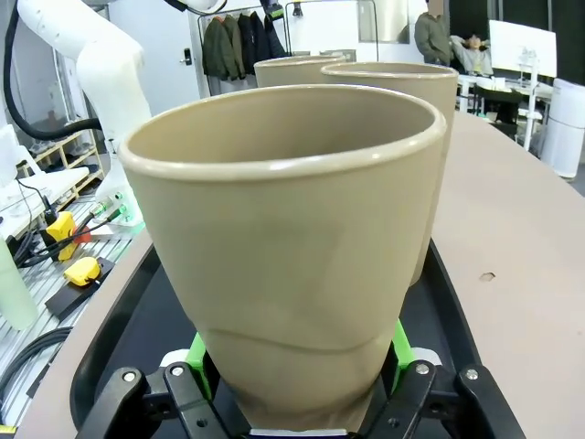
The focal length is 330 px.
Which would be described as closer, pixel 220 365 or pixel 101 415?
pixel 101 415

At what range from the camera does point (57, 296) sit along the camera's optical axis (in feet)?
1.529

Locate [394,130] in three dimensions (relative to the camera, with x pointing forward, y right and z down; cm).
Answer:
(9.4, 3.0, -3.1)

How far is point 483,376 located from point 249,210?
8.8 centimetres

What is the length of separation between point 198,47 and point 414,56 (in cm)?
254.2

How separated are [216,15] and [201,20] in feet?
0.621

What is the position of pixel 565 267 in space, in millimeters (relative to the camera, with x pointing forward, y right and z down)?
(239, 258, 33)

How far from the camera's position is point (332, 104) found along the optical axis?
107mm

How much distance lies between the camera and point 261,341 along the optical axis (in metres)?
0.078

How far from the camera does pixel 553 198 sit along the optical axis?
0.344 m

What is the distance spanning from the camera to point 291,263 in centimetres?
6.2

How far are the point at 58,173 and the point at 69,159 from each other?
2.216m

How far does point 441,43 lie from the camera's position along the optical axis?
112.89 inches

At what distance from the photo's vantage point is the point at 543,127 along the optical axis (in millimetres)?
2239

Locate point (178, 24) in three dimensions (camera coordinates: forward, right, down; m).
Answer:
(3.078, -1.311, -2.356)

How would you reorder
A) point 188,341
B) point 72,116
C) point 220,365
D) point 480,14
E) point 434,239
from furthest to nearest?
1. point 480,14
2. point 72,116
3. point 434,239
4. point 188,341
5. point 220,365

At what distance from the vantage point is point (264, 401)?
4.03 inches

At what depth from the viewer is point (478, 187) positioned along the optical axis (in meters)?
0.378

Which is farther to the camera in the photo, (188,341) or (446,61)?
(446,61)

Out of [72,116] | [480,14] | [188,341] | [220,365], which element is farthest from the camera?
[480,14]

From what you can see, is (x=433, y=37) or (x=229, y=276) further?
(x=433, y=37)

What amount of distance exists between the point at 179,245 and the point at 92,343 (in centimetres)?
20.4

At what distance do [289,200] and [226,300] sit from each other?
0.029 meters
